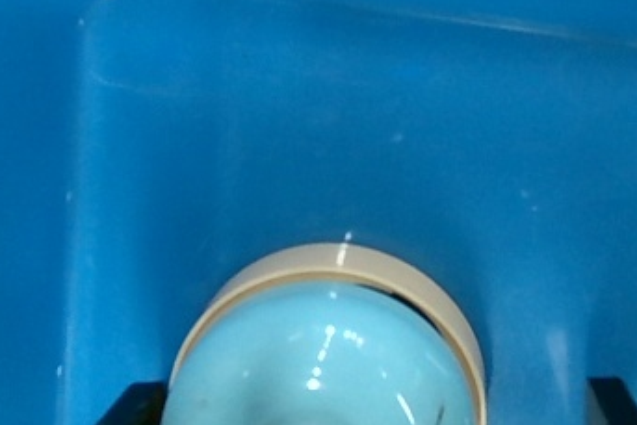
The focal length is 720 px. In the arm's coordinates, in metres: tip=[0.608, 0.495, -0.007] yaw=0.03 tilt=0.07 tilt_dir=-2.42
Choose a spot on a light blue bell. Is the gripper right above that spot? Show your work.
Light blue bell: at (322, 424)
Going straight down, the gripper lands at: (376, 394)
Gap right in the image ≈ -0.003 m
Gap up in the image ≈ 0.019 m (measured parallel to the ground, though from here the point appears below the landing spot)
Image right, in the arm's axes = (cos(yaw), sin(yaw)) = (cos(0.03), sin(0.03)) = (1.000, 0.030)
Image up, in the arm's axes = (-sin(yaw), cos(yaw)) = (-0.030, 1.000)
Move = gap right × image right + gap up × image up = -0.003 × (1.000, 0.030) + 0.019 × (-0.030, 1.000) = (-0.004, 0.019) m
New position = tip + move = (0.608, 0.495) + (-0.004, 0.019) = (0.604, 0.514) m
Distance to move = √((-0.004)² + 0.019²) = 0.019 m
Lined up (within 0.02 m)? 0.019 < 0.02, so yes
